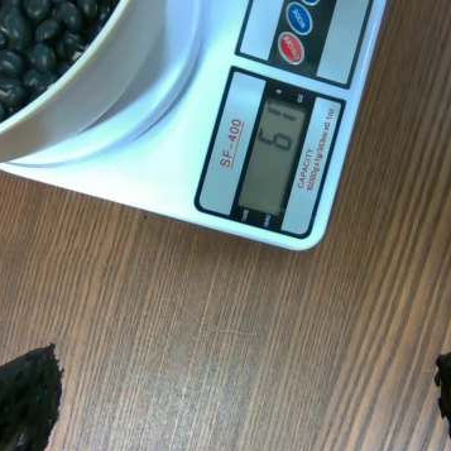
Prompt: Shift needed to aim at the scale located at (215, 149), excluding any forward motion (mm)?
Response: Just 20 mm to the left and 22 mm up.

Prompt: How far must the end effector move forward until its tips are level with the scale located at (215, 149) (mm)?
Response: 112 mm from the fingertips.

